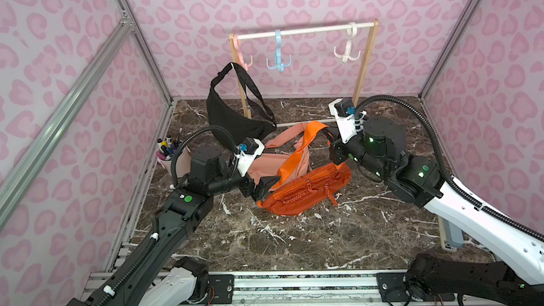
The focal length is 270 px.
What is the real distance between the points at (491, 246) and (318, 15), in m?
0.827
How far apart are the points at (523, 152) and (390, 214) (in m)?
0.420
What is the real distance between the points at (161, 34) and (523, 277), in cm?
117.5
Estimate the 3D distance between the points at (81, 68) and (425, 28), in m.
1.162
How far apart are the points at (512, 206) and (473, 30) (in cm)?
59.7
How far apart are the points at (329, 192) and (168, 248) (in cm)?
51.6
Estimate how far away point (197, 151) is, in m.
0.587
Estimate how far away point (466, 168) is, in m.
1.002
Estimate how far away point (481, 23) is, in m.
0.916
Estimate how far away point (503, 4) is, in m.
0.826
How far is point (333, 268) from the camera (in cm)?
78.7
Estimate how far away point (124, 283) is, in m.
0.423
